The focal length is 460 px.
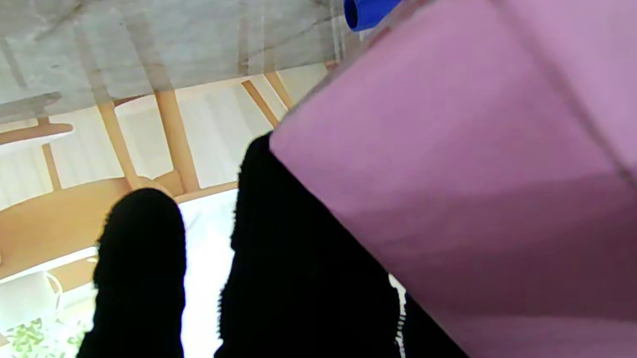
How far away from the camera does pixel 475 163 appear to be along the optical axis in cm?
6.9

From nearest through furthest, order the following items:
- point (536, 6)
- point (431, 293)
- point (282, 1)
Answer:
point (536, 6)
point (431, 293)
point (282, 1)

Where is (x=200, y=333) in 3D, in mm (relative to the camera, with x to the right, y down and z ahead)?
(-104, 138, 410)

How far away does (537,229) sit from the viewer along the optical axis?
0.071 m

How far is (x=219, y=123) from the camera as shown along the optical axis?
0.482 m

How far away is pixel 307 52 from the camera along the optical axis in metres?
0.473

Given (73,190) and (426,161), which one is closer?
(426,161)

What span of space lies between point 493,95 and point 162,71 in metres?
0.370

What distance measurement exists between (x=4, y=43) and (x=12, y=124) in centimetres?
19.2

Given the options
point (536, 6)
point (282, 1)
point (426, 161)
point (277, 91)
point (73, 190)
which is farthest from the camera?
point (277, 91)

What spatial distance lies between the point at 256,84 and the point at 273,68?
28 mm

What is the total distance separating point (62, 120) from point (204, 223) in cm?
15.3

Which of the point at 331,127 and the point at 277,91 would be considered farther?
the point at 277,91

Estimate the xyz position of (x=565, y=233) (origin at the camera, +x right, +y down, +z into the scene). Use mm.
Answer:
(39, 9, 69)

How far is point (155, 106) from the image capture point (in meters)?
0.463

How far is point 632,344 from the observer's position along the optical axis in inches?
2.98

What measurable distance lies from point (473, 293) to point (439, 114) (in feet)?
0.135

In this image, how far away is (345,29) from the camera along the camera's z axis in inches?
16.75

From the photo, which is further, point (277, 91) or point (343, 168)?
point (277, 91)

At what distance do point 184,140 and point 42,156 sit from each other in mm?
118

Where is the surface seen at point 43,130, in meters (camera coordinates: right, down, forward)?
(-0.237, -0.041, 0.418)

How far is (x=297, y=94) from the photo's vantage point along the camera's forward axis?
0.530 meters

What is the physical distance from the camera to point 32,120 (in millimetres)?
417
